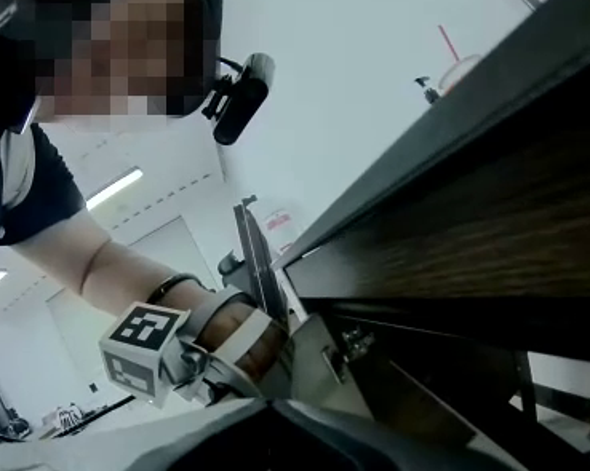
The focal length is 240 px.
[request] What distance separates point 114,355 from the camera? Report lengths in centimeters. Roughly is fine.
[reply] I'd estimate 16 cm.
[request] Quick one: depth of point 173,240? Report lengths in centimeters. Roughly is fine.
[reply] The camera is 391 cm from point 173,240.
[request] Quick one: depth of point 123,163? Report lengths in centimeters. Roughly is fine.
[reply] Maybe 254 cm.
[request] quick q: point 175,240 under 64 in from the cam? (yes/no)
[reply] No
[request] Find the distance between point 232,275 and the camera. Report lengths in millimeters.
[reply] Close to 2165 mm.
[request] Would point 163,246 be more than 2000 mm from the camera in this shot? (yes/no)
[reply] Yes
